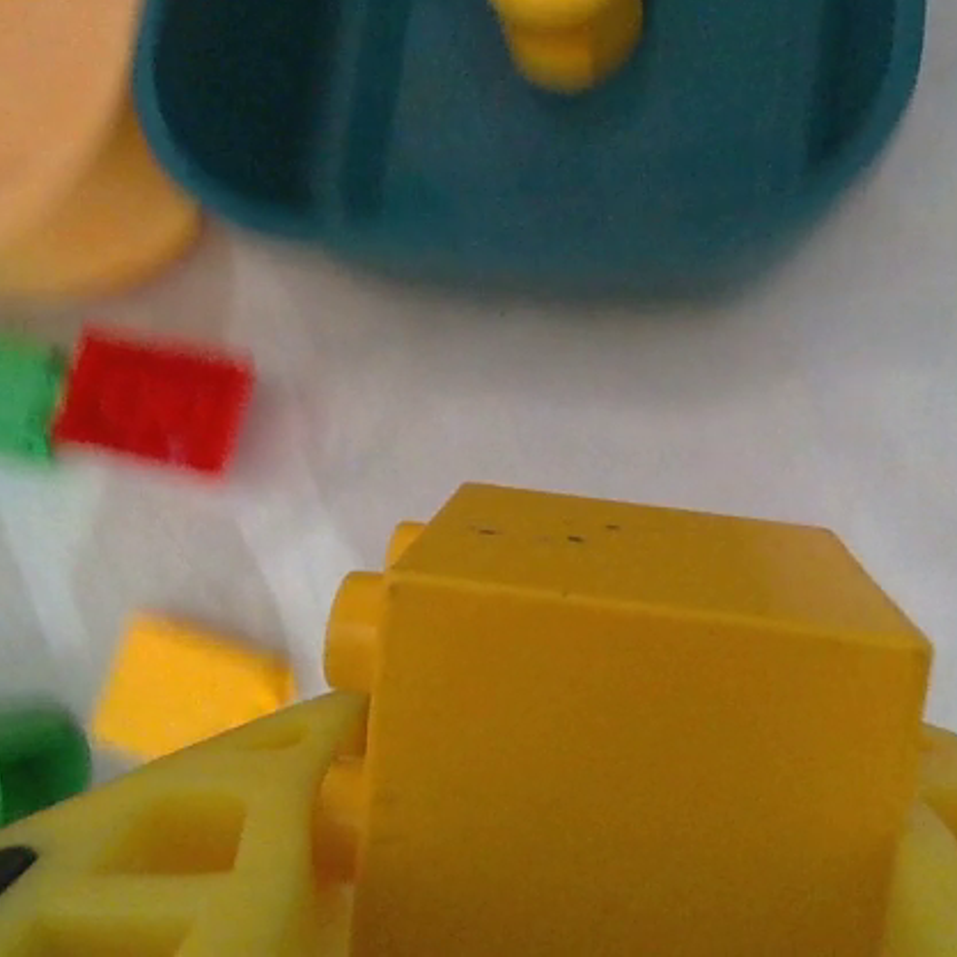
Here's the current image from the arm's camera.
<question>Pushing the yellow brick at pixel (182, 687) from its right side in the image, would it travel toward the edge or the middle of the photo?</question>
<answer>the edge</answer>
<question>If y counts upward from the bottom of the image, does min(y of the yellow brick at pixel (182, 687), y of the red sloped plastic brick at pixel (161, 405)) equal the y of the yellow brick at pixel (182, 687)?</question>
<answer>yes</answer>
